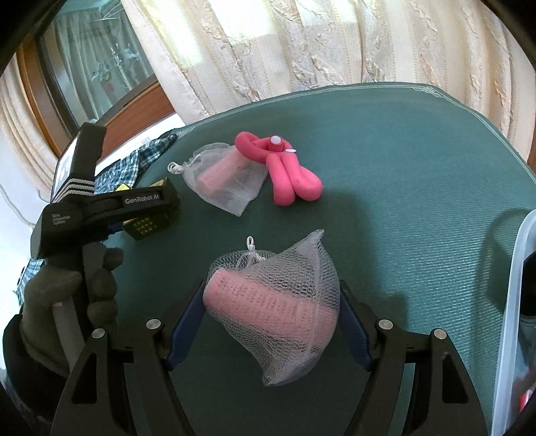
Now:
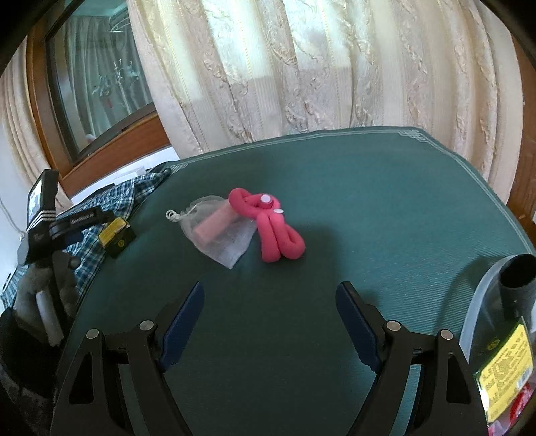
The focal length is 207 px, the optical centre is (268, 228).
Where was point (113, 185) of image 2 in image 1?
[119, 160]
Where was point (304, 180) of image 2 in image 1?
[316, 128]
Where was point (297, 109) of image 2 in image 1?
[305, 64]
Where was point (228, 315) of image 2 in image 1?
hidden
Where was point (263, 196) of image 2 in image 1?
[273, 138]
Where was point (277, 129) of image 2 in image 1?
[285, 86]
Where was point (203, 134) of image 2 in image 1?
[208, 97]
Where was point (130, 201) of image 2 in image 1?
[134, 169]
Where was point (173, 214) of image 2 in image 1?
[175, 166]
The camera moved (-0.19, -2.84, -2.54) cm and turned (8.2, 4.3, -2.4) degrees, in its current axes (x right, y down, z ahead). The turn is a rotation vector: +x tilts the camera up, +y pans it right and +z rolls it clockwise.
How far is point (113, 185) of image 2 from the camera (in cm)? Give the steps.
Match in image 1: (119, 160)
Lens distortion: too large to triangulate
Estimated depth ≈ 60.6 cm
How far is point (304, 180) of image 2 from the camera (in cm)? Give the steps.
Match in image 1: (316, 128)
Lens distortion: too large to triangulate
Estimated depth ≈ 33.0 cm
